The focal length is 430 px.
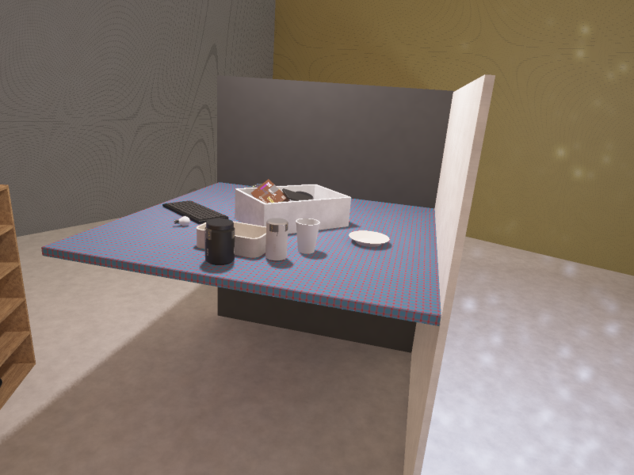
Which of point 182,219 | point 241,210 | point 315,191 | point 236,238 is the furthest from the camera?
point 315,191

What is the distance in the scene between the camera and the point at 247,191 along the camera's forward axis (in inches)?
67.72

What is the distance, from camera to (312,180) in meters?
2.252

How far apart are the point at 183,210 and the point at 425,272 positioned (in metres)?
0.989

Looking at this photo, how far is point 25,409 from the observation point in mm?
1786

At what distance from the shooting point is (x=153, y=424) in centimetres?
175.7

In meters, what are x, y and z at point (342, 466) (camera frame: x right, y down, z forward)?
(0.097, 0.868, 1.623)

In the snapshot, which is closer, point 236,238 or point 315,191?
point 236,238

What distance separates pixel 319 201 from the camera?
161.8 centimetres

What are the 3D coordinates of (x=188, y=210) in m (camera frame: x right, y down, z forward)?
(-0.516, -0.106, 1.720)

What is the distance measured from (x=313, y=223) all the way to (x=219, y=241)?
336mm

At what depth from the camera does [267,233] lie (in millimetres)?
1294

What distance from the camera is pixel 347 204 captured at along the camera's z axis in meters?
1.697

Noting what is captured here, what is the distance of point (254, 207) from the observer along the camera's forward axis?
156.2 cm

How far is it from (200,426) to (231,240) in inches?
37.78

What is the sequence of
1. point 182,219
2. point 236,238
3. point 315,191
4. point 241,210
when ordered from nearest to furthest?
point 236,238 < point 182,219 < point 241,210 < point 315,191

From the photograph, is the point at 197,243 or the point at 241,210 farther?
the point at 241,210

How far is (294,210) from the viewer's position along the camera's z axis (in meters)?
1.568

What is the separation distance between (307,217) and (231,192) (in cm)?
69.4

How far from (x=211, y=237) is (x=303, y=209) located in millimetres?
455

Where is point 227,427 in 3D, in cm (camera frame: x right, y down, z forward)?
(-36.8, 78.4, 177.3)

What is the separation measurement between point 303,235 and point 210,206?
26.69 inches

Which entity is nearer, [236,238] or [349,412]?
[236,238]
